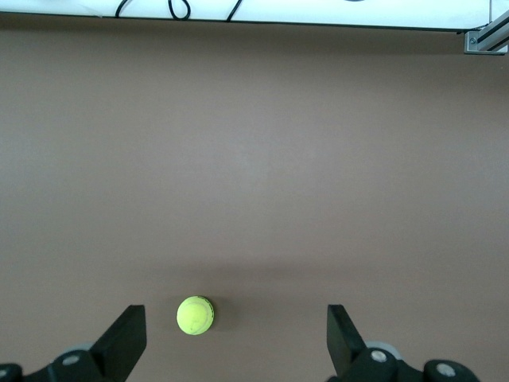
### Along the viewing direction, how far away is the yellow-green tennis ball? Tell me briefly.
About 54.8 cm from the camera.

### Would you mind estimating how wide the yellow-green tennis ball is? Tell me briefly.
6.5 cm or so.

